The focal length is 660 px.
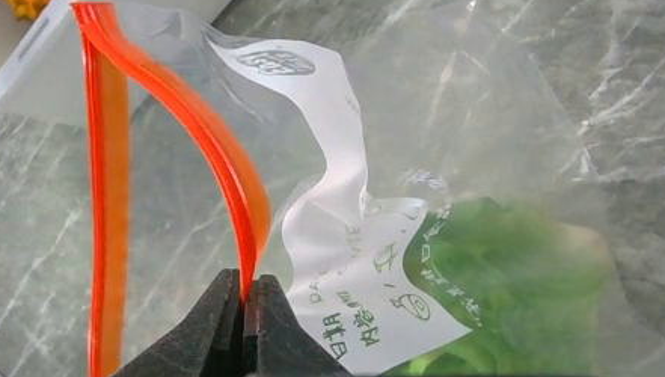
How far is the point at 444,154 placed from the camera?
0.418 m

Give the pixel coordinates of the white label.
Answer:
(346, 239)

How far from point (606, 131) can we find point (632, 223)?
0.172 ft

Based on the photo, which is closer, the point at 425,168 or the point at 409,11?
the point at 425,168

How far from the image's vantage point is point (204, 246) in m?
0.509

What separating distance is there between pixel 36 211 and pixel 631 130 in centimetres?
53.2

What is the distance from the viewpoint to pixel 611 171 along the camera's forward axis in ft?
1.207

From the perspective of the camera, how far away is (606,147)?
372mm

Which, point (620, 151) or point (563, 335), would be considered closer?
point (563, 335)

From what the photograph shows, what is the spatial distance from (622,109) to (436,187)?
0.363 feet

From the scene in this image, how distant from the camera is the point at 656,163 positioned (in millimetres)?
358

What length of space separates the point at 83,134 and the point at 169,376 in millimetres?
578

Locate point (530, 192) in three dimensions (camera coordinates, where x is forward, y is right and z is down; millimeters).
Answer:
(386, 112, 2)

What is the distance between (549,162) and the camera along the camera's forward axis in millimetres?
386

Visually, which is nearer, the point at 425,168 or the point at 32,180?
the point at 425,168

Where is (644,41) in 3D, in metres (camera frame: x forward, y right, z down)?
(0.373, 0.168, -0.080)

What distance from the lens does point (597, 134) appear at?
37.5cm

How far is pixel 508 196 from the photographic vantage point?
15.34 inches
